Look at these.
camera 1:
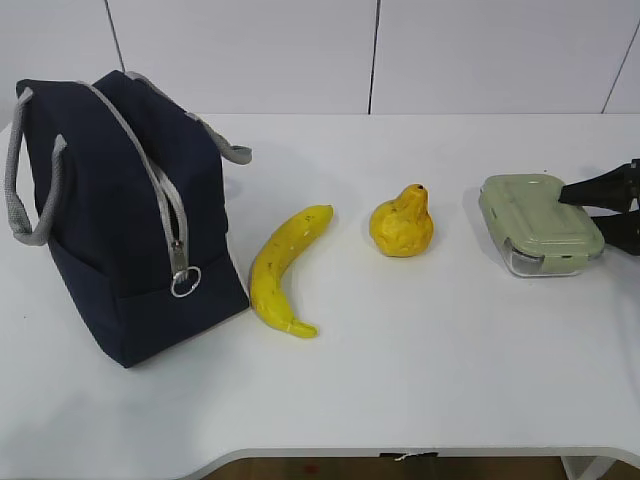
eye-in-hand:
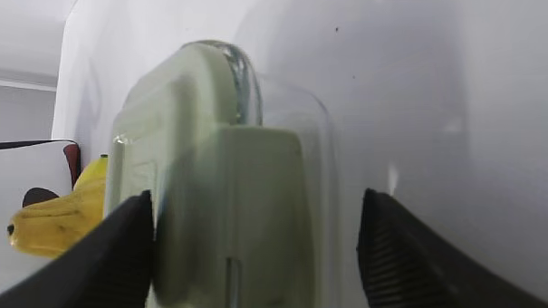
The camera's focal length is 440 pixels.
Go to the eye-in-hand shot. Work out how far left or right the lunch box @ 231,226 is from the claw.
left: 0.006 m
